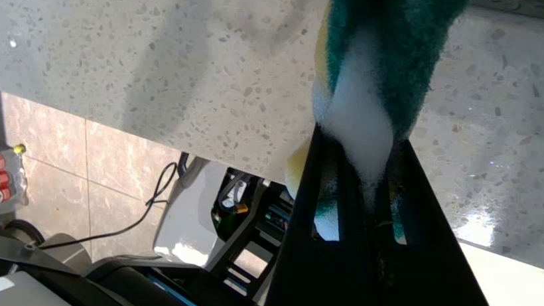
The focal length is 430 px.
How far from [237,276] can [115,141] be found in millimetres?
775

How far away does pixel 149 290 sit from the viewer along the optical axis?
517 millimetres

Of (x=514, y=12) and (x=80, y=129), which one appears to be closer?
(x=514, y=12)

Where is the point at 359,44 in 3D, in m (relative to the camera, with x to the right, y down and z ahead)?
(0.021, -0.026, 0.098)

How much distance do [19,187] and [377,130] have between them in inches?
76.00

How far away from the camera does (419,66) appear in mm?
97

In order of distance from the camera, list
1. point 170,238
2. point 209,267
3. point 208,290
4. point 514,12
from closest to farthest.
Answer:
1. point 514,12
2. point 208,290
3. point 209,267
4. point 170,238

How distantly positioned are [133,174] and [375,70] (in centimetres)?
149.1

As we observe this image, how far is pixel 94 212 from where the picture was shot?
165.3cm

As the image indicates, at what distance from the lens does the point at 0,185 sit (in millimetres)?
1680

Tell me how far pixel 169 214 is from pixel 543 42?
1.094 metres

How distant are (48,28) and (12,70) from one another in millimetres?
48

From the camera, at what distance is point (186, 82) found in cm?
22.9

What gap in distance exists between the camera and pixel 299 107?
8.18 inches

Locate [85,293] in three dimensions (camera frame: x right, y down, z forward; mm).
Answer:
(-175, 132, 428)

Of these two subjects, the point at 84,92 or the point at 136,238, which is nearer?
the point at 84,92

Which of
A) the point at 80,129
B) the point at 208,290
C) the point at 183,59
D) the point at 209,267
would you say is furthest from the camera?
the point at 80,129

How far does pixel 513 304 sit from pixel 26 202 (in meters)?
1.768

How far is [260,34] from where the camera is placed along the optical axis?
202 millimetres

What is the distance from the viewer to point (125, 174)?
1520 mm

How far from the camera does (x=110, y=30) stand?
0.780 feet

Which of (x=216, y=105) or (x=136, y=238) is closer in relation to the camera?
(x=216, y=105)

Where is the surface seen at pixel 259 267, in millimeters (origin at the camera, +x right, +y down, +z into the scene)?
(-27, 259, 997)
